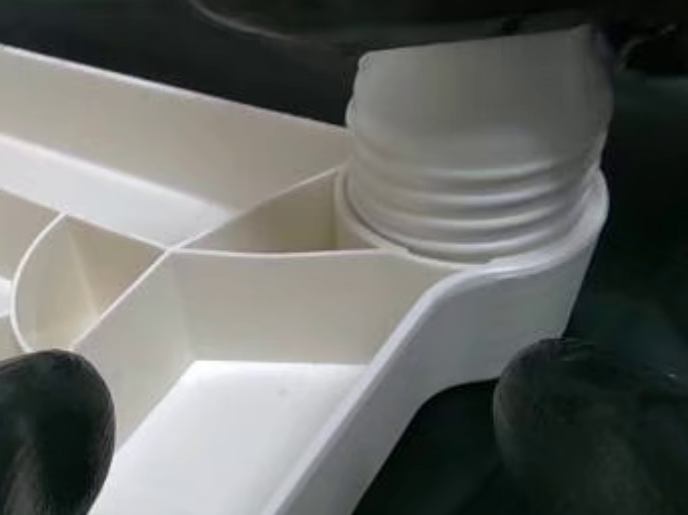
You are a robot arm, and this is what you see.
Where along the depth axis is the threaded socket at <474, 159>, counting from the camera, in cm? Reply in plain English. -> That's 13.3 centimetres.
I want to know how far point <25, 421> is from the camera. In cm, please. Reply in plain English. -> 7.4 centimetres.
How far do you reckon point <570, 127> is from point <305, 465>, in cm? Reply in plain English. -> approx 6.6 centimetres
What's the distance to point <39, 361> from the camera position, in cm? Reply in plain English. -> That's 8.9 centimetres.
